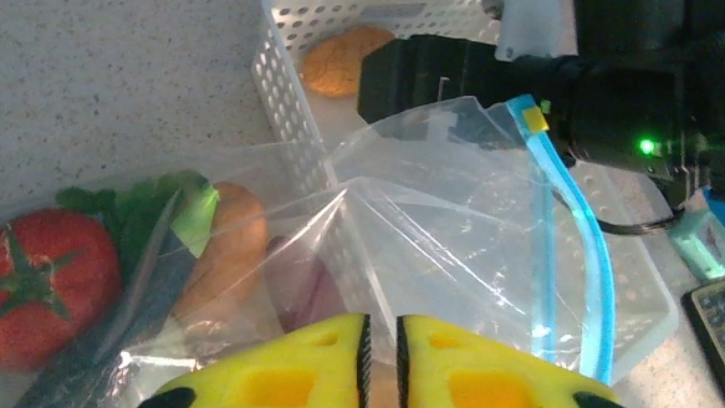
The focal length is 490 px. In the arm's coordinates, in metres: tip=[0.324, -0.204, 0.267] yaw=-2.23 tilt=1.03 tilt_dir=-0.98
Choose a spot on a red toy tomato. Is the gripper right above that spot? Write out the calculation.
Red toy tomato: at (44, 290)
Going straight down, the gripper lands at: (193, 385)
Gap right in the picture ≈ -0.086 m
Gap up in the picture ≈ 0.039 m
Picture right, in the arm's axes = (cos(yaw), sin(yaw)) = (cos(-2.23), sin(-2.23)) = (-0.612, -0.790)
Picture up, in the arm's axes = (-sin(yaw), cos(yaw)) = (0.790, -0.612)
Move = gap right × picture right + gap up × picture up = -0.086 × (-0.612, -0.790) + 0.039 × (0.790, -0.612) = (0.083, 0.044) m
New position = tip + move = (0.324, -0.204) + (0.083, 0.044) = (0.407, -0.160) m
Distance to move = √(0.083² + 0.044²) = 0.094 m
Lined up (within 0.02 m)? 0.094 ≥ 0.02, so no
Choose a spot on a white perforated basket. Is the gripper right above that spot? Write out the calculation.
White perforated basket: at (300, 14)
Going straight down, the gripper lands at: (193, 385)
Gap right in the picture ≈ 0.023 m
Gap up in the picture ≈ 0.252 m
Picture right, in the arm's axes = (cos(yaw), sin(yaw)) = (cos(-2.23), sin(-2.23)) = (-0.612, -0.790)
Picture up, in the arm's axes = (-sin(yaw), cos(yaw)) = (0.790, -0.612)
Move = gap right × picture right + gap up × picture up = 0.023 × (-0.612, -0.790) + 0.252 × (0.790, -0.612) = (0.185, -0.172) m
New position = tip + move = (0.324, -0.204) + (0.185, -0.172) = (0.509, -0.376) m
Distance to move = √(0.185² + (-0.172)²) = 0.253 m
Lined up (within 0.02 m)? 0.253 ≥ 0.02, so no
